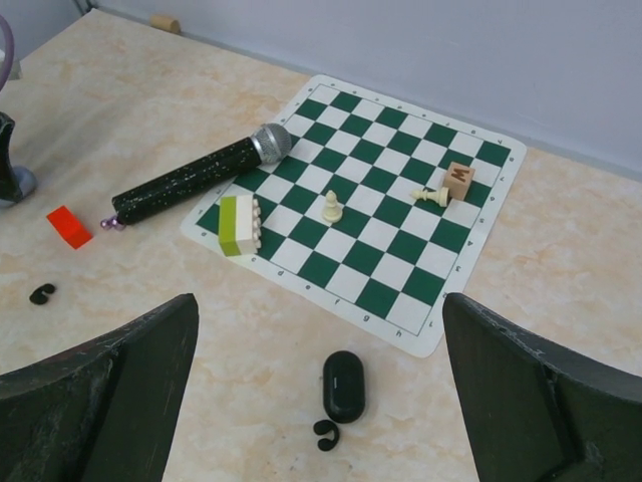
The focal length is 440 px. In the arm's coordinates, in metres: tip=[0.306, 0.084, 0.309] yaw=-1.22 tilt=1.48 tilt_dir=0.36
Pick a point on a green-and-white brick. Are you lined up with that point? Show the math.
Green-and-white brick: at (239, 206)
Where the gripper would land if lowered vertically: (336, 454)
Offset right in the image ≈ -0.112 m
Offset up in the image ≈ 0.258 m
Image right, in the arm's axes = (cos(yaw), sin(yaw)) = (cos(-1.22), sin(-1.22)) = (0.344, -0.939)
Image up, in the arm's axes = (-sin(yaw), cos(yaw)) = (0.939, 0.344)
Move = offset right × image right + offset up × image up = -0.112 × (0.344, -0.939) + 0.258 × (0.939, 0.344) = (0.204, 0.194) m
Target = tip + move = (0.306, 0.084) + (0.204, 0.194) = (0.510, 0.278) m
Length of the move = √(0.204² + 0.194²) = 0.282 m
Lined up (within 0.02 m)? 0.282 ≥ 0.02, so no
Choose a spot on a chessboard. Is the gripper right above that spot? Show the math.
Chessboard: at (377, 265)
Where the gripper would land if lowered vertically: (336, 454)
Offset right in the image ≈ 0.048 m
Offset up in the image ≈ 0.194 m
Image right, in the arm's axes = (cos(yaw), sin(yaw)) = (cos(-1.22), sin(-1.22)) = (0.344, -0.939)
Image up, in the arm's axes = (-sin(yaw), cos(yaw)) = (0.939, 0.344)
Move = offset right × image right + offset up × image up = 0.048 × (0.344, -0.939) + 0.194 × (0.939, 0.344) = (0.199, 0.022) m
Target = tip + move = (0.306, 0.084) + (0.199, 0.022) = (0.505, 0.106) m
Length of the move = √(0.199² + 0.022²) = 0.200 m
Lined up (within 0.02 m)? 0.200 ≥ 0.02, so no
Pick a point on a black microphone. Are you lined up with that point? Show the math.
Black microphone: at (259, 150)
Where the gripper would land if lowered vertically: (336, 454)
Offset right in the image ≈ -0.095 m
Offset up in the image ≈ 0.342 m
Image right, in the arm's axes = (cos(yaw), sin(yaw)) = (cos(-1.22), sin(-1.22)) = (0.344, -0.939)
Image up, in the arm's axes = (-sin(yaw), cos(yaw)) = (0.939, 0.344)
Move = offset right × image right + offset up × image up = -0.095 × (0.344, -0.939) + 0.342 × (0.939, 0.344) = (0.288, 0.207) m
Target = tip + move = (0.306, 0.084) + (0.288, 0.207) = (0.594, 0.291) m
Length of the move = √(0.288² + 0.207²) = 0.355 m
Lined up (within 0.02 m)? 0.355 ≥ 0.02, so no
